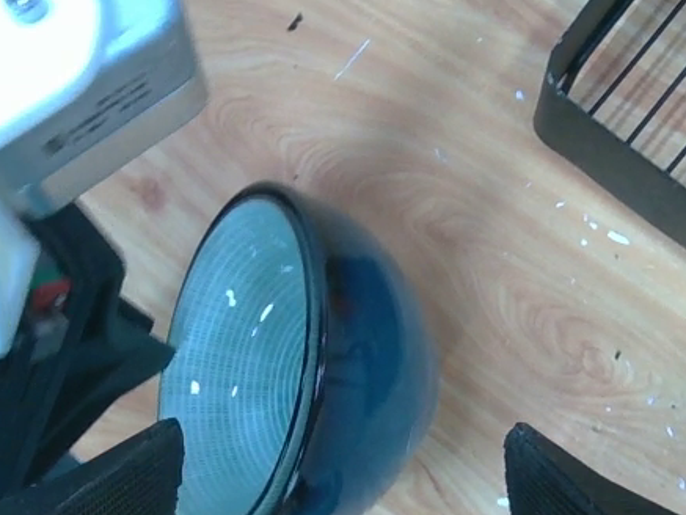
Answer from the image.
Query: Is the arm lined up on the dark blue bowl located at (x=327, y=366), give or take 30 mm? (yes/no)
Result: yes
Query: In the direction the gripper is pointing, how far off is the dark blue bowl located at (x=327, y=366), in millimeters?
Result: 32 mm along the approach axis.
